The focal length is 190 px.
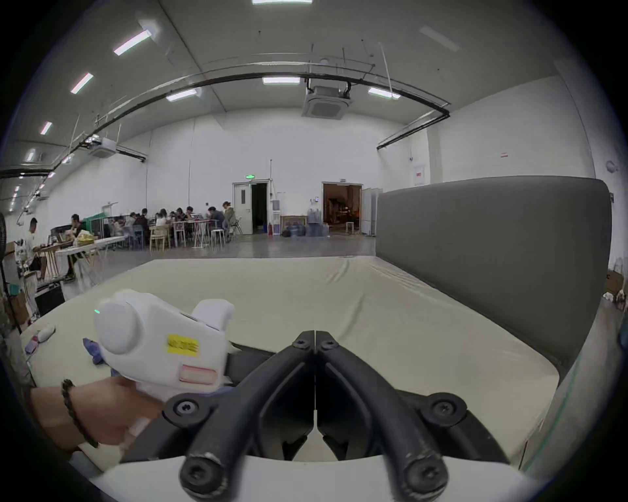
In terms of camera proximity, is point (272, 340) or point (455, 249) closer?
point (272, 340)

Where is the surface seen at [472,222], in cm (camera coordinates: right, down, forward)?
(64.0, -11.6, 56.6)

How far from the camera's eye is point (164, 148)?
5.579 m

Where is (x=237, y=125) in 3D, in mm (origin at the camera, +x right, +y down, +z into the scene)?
(-3091, -5111, 6026)

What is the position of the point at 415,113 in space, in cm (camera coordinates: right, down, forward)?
(403.5, -548.9, 530.5)

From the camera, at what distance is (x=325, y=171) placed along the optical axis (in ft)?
22.893

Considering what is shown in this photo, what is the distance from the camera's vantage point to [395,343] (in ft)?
1.462

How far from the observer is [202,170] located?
20.482 feet

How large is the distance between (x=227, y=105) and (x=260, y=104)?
54.10 inches

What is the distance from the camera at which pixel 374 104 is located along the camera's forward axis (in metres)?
5.379

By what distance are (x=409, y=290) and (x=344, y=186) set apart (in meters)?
7.496

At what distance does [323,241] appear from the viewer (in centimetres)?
637.6

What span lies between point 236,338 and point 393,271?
934 millimetres

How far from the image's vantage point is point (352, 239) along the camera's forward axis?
6.766 meters

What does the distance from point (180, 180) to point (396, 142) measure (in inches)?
364.95

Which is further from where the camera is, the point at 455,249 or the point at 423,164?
the point at 423,164

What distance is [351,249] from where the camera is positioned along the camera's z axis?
5376 mm

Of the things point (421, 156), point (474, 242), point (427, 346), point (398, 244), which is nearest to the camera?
point (427, 346)

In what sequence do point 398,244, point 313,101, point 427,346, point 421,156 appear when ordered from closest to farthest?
point 427,346, point 398,244, point 313,101, point 421,156

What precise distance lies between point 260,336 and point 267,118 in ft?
26.768

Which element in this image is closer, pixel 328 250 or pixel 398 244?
pixel 398 244

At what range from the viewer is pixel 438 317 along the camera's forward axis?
54.7 cm

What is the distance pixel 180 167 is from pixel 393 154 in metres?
9.033
